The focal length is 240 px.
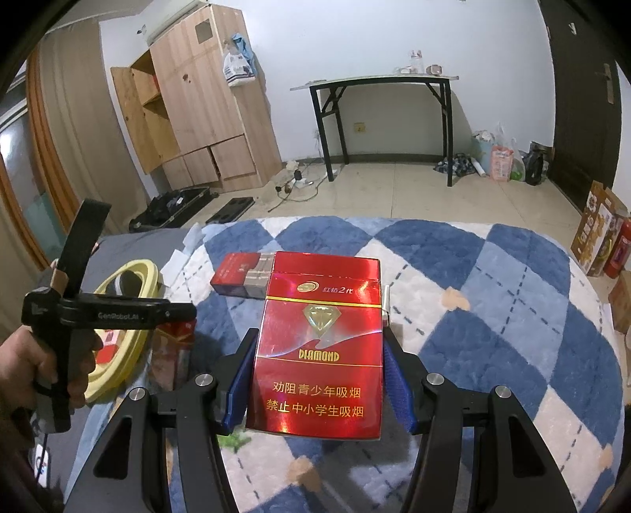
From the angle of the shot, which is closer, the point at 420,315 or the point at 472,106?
the point at 420,315

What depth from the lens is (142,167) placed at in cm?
157.6

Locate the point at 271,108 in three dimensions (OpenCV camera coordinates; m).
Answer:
(-0.352, -1.355, 1.641)

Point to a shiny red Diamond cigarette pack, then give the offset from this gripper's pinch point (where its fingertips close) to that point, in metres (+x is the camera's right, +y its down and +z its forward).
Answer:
[319,348], offset (0.001, -0.005, -0.026)

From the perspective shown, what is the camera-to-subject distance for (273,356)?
10.0 cm

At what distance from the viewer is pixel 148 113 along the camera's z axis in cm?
147.1

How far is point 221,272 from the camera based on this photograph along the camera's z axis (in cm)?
30.1

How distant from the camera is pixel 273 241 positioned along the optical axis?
0.35m

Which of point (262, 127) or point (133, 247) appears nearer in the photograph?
point (133, 247)

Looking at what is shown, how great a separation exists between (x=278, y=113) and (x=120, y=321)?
2.04 meters

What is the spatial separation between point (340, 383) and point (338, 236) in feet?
0.81

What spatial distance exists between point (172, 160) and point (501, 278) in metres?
2.36

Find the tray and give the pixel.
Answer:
[129,348]

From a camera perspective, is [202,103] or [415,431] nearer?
[415,431]

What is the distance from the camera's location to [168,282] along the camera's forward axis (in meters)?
0.35

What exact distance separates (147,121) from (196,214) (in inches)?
44.62

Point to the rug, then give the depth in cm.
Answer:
(493,335), 17.6 cm

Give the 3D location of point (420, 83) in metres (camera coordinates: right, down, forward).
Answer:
(0.733, -1.328, 1.200)

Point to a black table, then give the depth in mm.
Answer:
(378, 80), 1026 mm

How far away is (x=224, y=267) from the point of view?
30.7 cm

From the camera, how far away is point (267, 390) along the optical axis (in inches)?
3.61
